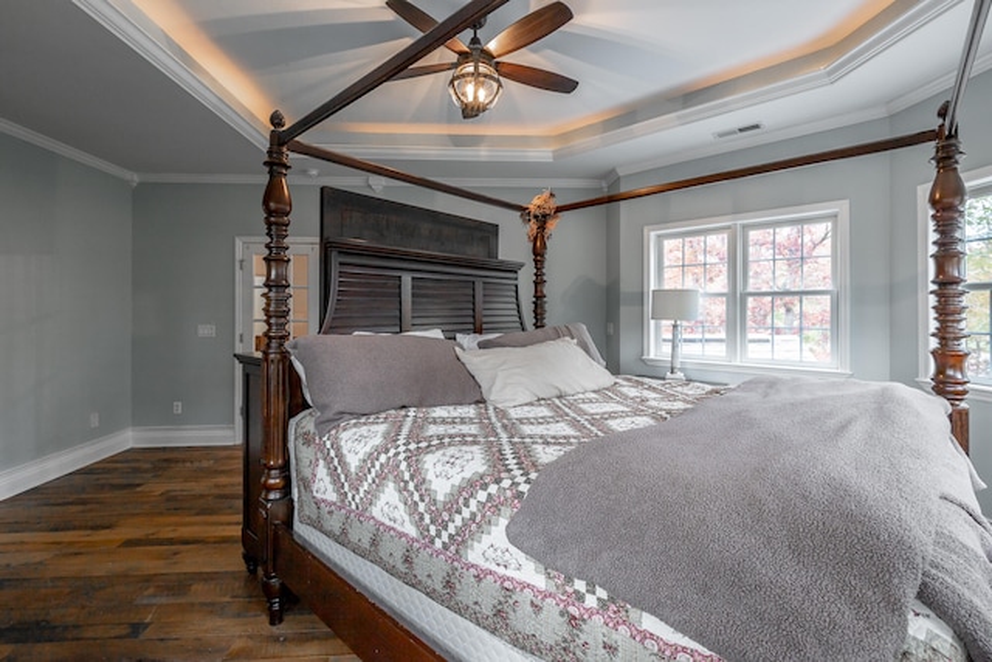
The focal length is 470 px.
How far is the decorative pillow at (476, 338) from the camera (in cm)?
262.9
